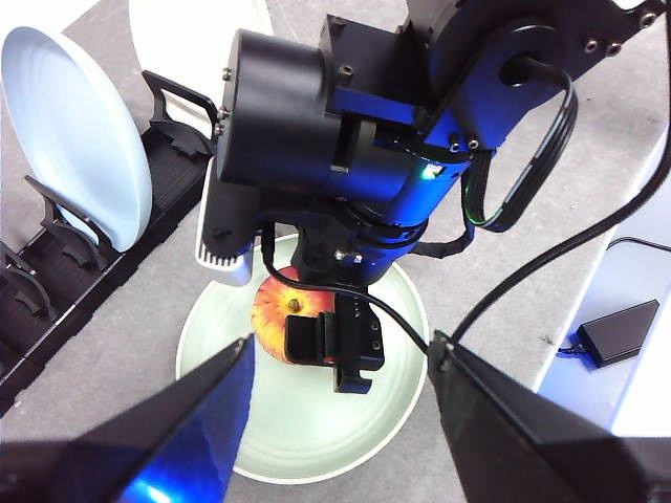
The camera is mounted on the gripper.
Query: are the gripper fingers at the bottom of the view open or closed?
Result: open
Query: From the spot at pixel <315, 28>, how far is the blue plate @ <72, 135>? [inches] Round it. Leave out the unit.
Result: 12
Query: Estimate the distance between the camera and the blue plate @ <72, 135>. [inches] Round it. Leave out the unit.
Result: 18
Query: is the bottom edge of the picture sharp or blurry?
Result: blurry, out of focus
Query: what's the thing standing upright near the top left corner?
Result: it's a light blue plate held in a black rack.
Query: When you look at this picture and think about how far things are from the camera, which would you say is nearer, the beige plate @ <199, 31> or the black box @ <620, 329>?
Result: beige plate
